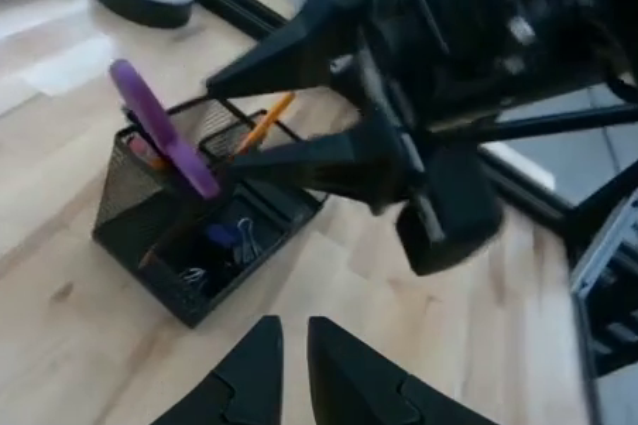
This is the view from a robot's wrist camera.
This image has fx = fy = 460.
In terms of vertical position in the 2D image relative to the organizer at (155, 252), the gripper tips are further down.
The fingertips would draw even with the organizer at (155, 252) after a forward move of 204 millimetres.
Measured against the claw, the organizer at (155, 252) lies left.
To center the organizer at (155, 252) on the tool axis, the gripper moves 80 millimetres left and 51 millimetres down.
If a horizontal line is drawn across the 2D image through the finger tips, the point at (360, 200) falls above it.
